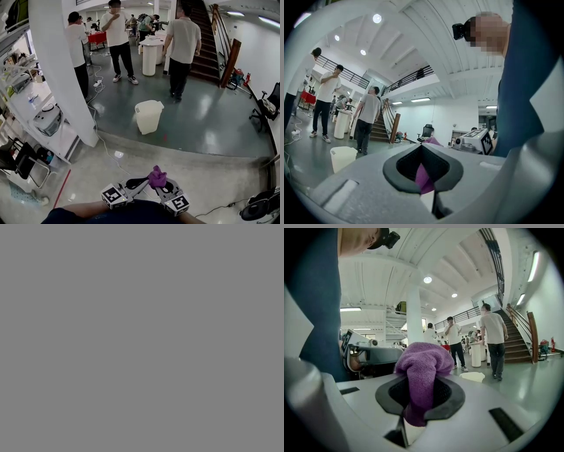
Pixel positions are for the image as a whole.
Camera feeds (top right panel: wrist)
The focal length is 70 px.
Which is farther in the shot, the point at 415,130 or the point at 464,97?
the point at 415,130

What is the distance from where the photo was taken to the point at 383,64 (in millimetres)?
5336

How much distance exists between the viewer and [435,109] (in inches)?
128.34

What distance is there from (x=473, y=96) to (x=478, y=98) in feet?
1.883

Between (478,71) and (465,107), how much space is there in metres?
1.483

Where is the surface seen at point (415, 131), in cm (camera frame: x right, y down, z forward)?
(-43.1, 113.2, 354.8)

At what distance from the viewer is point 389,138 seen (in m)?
2.560

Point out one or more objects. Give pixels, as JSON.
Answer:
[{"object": "purple cloth", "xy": [424, 177]}]

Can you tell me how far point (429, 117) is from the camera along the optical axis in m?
3.282

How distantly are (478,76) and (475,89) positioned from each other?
0.945 metres

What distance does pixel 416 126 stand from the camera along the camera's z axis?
11.756ft

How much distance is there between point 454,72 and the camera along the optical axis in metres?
1.739

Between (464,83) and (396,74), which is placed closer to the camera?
(464,83)

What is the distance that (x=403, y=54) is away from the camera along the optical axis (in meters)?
4.394

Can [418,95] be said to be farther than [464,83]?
Yes

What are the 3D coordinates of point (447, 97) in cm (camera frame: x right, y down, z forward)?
(119.0, -64.5, 305.8)

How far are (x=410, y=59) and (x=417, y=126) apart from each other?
18.448ft

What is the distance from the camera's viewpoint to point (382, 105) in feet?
15.593
